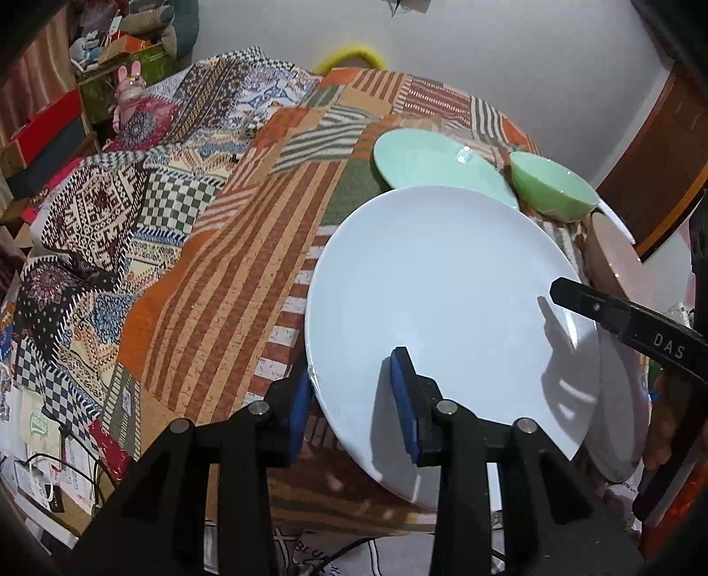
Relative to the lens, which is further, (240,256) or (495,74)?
(495,74)

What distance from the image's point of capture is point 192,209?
0.36 meters

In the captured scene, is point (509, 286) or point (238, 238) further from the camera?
point (238, 238)

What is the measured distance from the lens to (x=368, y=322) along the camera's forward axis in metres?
0.13

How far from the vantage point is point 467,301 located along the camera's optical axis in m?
0.15

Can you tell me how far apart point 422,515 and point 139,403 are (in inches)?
9.42

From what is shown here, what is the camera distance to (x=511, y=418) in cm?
11.9

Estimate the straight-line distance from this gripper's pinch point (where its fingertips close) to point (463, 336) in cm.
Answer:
6.2

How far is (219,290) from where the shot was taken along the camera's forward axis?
200 millimetres

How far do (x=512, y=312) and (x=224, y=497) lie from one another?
0.17 metres

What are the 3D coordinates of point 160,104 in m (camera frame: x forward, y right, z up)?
(0.436, -0.494, 0.462)

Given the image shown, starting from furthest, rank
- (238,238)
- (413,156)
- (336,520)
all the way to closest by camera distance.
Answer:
(413,156)
(238,238)
(336,520)

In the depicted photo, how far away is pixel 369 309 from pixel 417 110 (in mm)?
615

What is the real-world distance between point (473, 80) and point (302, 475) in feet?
5.66

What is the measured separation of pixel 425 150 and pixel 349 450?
0.33 m

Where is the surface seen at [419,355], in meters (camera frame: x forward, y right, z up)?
(0.130, 0.032, -0.034)

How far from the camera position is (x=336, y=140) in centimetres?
30.1

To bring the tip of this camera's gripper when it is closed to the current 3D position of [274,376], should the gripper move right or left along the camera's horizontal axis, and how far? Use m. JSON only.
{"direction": "left", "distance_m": 0.048}

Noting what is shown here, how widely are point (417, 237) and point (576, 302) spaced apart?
0.358 ft

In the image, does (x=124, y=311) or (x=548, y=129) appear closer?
(x=124, y=311)

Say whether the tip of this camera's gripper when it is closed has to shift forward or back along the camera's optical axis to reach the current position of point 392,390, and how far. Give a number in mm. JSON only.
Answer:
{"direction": "back", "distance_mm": 25}

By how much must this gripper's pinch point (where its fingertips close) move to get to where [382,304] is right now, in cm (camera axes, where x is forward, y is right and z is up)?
(0.5, 1.4, 2.6)

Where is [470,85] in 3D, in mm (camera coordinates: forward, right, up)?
(1113, 648, 1127)

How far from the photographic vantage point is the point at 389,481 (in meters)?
0.08

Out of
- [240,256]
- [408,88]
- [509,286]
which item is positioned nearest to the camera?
[509,286]

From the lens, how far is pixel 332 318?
118 mm

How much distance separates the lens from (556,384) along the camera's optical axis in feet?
0.43
